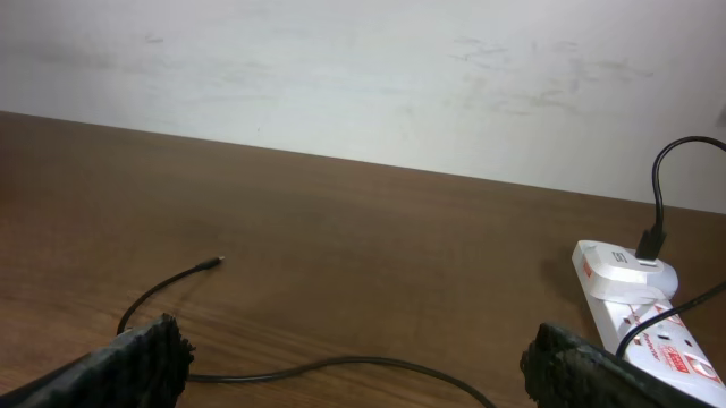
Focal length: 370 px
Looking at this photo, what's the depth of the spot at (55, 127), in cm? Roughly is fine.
72 cm from the camera.
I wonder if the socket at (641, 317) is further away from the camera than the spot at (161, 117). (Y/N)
N
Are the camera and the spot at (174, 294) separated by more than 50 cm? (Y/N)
N
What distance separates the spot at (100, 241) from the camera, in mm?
Depth: 405 mm.
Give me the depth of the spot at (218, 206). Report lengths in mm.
Roughly 485 mm from the viewpoint.
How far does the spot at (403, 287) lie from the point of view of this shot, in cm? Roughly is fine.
37 cm, roughly.
